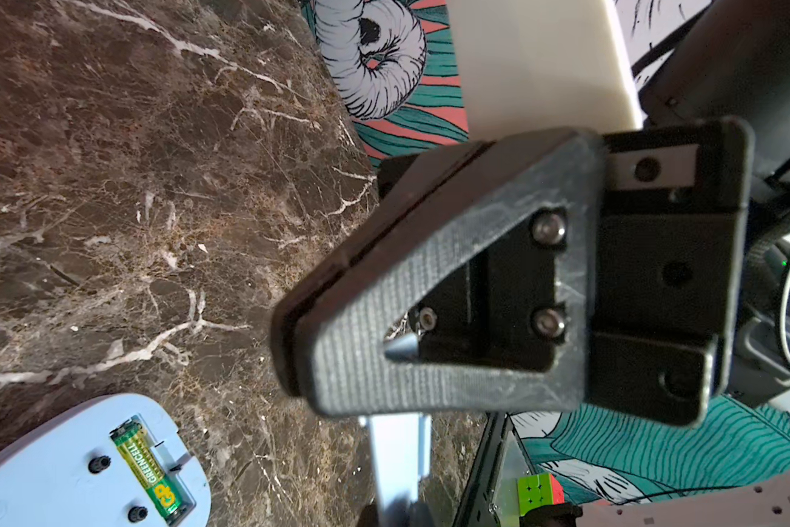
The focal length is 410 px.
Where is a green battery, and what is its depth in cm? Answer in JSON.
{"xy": [131, 436], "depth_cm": 20.9}
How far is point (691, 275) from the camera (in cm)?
9.8
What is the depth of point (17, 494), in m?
0.168
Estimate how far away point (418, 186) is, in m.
0.095
